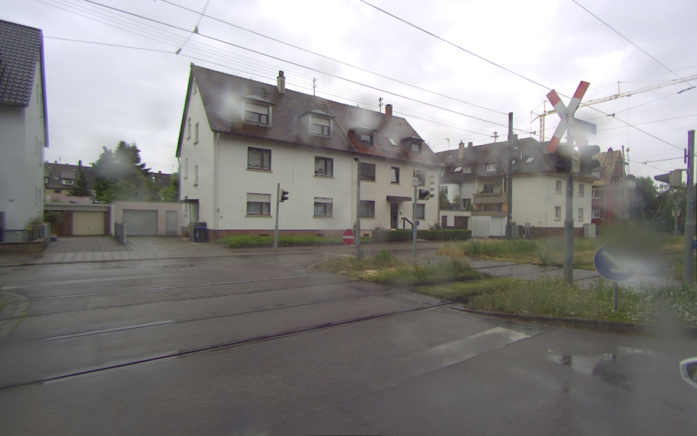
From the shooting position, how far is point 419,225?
103 ft

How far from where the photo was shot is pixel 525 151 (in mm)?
7491

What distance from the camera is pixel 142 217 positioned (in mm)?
26996

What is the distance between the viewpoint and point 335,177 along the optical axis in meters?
26.0

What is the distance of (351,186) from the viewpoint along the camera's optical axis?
26.9 metres

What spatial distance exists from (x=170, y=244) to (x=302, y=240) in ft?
23.0

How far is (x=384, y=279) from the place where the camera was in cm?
857

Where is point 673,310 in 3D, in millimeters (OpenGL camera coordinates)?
(4761, -1275, -5285)

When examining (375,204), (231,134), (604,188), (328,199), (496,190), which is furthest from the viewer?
(604,188)

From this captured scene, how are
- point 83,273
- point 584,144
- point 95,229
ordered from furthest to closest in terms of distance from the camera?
point 95,229 → point 83,273 → point 584,144

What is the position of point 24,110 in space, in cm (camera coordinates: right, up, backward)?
(-1524, 493, -1664)

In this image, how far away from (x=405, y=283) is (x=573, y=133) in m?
4.42

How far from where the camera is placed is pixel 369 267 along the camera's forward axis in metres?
10.8

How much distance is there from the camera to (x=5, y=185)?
51.6 ft

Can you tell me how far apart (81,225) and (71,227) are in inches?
28.7

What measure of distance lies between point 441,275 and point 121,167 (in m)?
71.0

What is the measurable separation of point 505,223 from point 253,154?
23.6 meters

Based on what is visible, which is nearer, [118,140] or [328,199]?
[328,199]

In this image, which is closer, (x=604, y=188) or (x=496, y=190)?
(x=496, y=190)

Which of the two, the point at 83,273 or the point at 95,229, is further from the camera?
the point at 95,229

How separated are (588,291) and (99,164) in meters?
71.7

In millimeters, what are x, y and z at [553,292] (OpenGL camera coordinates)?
(3571, -1216, -6296)

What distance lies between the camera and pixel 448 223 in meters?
31.7
